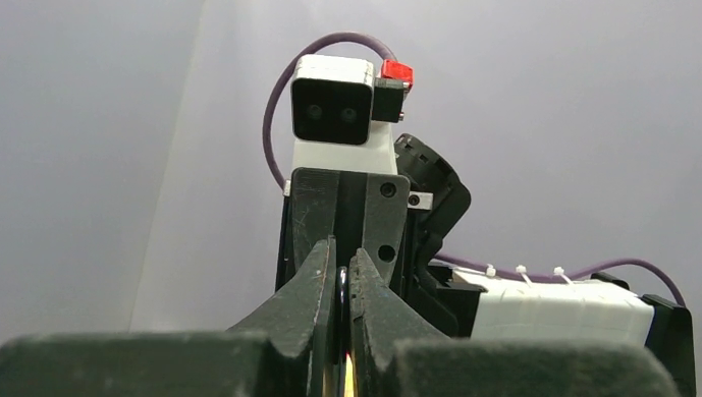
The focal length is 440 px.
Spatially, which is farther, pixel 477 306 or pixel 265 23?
pixel 265 23

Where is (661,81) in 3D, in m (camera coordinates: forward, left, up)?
(0.646, -0.458, 0.172)

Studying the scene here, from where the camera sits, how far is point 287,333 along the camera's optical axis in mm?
79

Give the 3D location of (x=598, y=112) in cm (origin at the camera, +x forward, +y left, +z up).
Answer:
(67.4, -38.0, 13.2)

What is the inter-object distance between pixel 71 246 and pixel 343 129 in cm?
71.0

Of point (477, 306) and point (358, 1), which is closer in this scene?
point (477, 306)

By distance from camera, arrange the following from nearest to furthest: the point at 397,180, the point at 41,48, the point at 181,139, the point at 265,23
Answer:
the point at 397,180 → the point at 41,48 → the point at 265,23 → the point at 181,139

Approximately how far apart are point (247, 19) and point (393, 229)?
77.6cm

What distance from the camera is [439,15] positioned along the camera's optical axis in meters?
0.744

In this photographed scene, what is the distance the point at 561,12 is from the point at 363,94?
620 millimetres

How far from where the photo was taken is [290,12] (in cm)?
82.6

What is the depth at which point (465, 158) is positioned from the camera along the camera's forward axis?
2.392 feet

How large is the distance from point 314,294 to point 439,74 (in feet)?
2.300

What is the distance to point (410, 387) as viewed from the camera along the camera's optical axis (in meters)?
0.033

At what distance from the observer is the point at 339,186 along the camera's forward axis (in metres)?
0.210

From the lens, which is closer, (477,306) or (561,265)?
(477,306)

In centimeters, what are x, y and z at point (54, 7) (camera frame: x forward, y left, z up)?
(60.5, 41.0, 26.4)

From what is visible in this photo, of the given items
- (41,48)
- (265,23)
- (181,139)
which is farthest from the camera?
(181,139)

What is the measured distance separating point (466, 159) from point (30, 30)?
0.655m

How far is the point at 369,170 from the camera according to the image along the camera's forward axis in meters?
0.224

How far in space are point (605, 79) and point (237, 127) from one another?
25.24 inches

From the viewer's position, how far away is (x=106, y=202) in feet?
2.591

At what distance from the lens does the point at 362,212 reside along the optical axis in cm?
20.8
